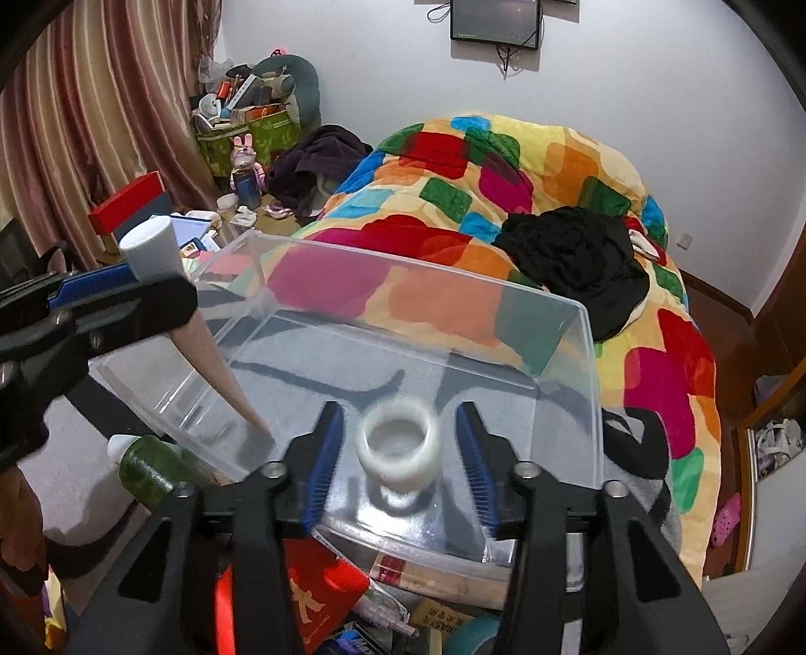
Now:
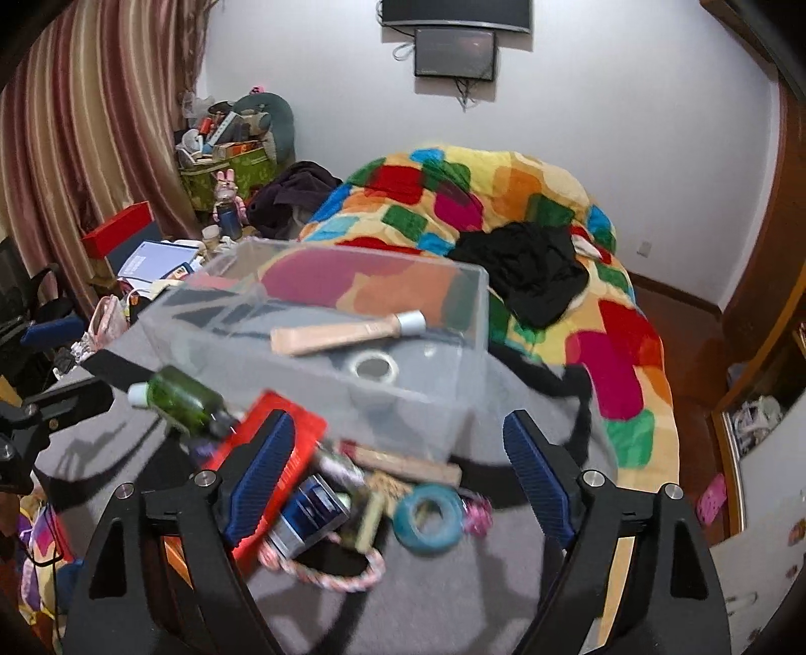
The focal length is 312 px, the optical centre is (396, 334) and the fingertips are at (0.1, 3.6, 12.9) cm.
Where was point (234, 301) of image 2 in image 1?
[237, 310]
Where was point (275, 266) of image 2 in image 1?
[287, 268]
